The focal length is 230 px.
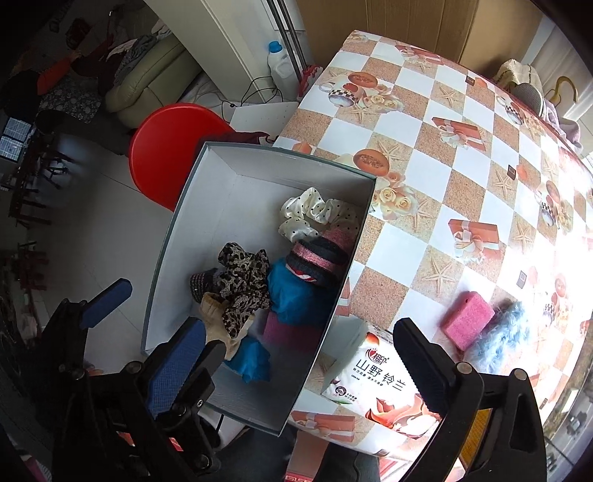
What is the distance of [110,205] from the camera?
1.189 meters

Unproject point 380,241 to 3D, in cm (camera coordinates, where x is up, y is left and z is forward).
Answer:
(1.5, -10.5, 28.1)

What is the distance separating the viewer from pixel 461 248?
0.835 feet

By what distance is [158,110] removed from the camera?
1.397 ft

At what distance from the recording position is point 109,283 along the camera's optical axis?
44.43 inches

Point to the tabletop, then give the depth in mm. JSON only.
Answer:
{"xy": [426, 167], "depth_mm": 274}

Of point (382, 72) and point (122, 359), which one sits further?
point (122, 359)

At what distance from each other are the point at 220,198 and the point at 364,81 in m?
0.317

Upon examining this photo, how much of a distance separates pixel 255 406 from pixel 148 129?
0.650 meters

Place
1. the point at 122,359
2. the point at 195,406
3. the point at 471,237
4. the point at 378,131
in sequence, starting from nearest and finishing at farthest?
the point at 195,406 < the point at 471,237 < the point at 378,131 < the point at 122,359

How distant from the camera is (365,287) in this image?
0.279m

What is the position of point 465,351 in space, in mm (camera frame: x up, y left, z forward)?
(-129, -219, 222)

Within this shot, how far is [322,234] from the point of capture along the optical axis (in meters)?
0.238

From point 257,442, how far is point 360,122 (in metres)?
0.603

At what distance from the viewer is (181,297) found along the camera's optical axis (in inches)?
11.33

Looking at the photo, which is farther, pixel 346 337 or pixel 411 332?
pixel 346 337

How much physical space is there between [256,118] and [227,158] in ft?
2.013

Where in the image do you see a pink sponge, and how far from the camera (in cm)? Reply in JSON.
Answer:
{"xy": [469, 324], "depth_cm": 22.3}

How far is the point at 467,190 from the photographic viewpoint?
0.845 feet
